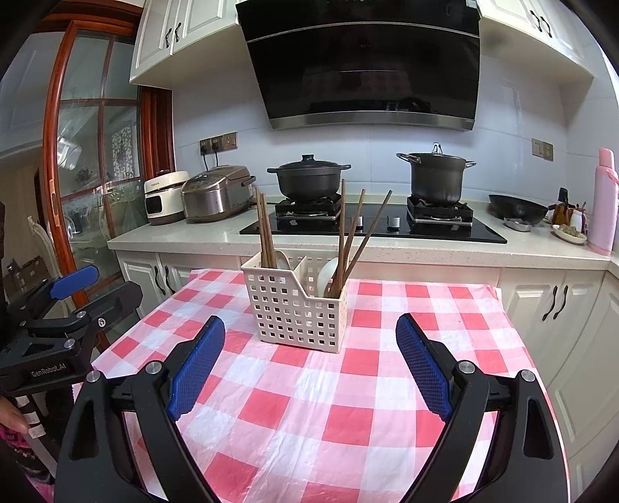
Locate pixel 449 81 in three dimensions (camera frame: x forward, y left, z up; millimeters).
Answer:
(618, -532, 670)

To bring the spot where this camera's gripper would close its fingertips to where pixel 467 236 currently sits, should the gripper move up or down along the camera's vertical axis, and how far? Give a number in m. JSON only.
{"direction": "up", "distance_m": 0.091}

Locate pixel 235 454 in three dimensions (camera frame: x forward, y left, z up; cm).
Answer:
(19.8, 8.9, -23.2)

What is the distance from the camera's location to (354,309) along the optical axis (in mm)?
472

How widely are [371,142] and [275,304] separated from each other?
2.998 feet

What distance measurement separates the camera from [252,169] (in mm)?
1160

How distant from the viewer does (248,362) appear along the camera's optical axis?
34.9 cm

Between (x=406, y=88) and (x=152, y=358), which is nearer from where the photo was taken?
(x=152, y=358)

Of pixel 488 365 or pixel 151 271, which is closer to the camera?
pixel 488 365

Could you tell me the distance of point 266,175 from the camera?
3.796 ft

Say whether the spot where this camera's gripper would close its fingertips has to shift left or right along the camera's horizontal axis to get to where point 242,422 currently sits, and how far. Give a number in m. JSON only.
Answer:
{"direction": "left", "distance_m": 0.089}

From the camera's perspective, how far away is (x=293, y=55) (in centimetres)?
67.2

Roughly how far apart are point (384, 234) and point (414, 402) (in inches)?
17.06

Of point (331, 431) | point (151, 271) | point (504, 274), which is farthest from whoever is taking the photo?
point (151, 271)

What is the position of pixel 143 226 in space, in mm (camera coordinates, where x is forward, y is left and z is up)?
(1019, 875, 151)

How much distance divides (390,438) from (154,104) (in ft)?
5.96

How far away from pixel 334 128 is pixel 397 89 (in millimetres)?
355

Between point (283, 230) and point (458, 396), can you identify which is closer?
point (458, 396)

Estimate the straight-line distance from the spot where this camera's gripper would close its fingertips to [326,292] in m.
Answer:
0.23

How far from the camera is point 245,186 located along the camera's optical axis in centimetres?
99.1

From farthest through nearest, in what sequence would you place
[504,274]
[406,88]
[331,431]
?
[406,88]
[504,274]
[331,431]

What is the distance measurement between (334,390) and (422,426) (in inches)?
5.25

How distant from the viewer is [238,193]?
958mm

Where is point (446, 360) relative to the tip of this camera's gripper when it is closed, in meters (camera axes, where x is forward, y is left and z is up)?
(-0.051, -0.053, -0.006)

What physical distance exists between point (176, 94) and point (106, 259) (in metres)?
1.08

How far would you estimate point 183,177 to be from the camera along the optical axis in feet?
3.35

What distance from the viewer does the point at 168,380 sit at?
0.07m
